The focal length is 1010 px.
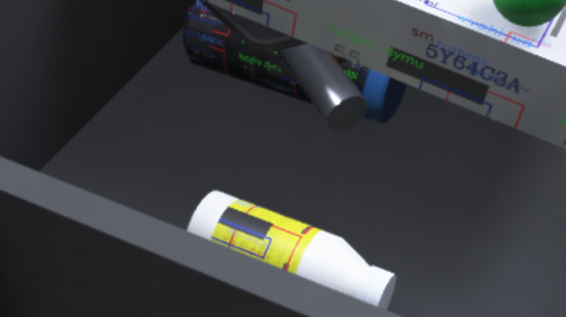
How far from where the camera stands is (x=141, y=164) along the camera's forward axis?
666 millimetres

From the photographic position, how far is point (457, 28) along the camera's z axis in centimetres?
53.5

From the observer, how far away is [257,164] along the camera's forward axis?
0.669m

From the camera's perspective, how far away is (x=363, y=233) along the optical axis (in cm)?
62.4
